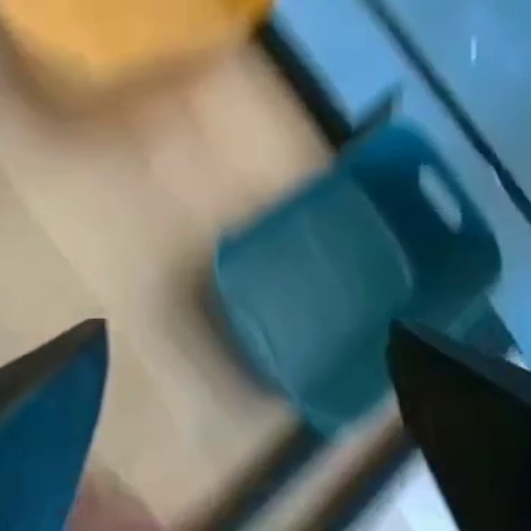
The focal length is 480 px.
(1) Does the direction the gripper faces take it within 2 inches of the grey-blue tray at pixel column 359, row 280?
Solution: no
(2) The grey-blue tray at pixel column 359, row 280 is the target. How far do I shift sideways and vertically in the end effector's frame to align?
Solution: 112 millimetres right, 98 millimetres down
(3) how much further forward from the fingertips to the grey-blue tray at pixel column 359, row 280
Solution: roughly 270 millimetres
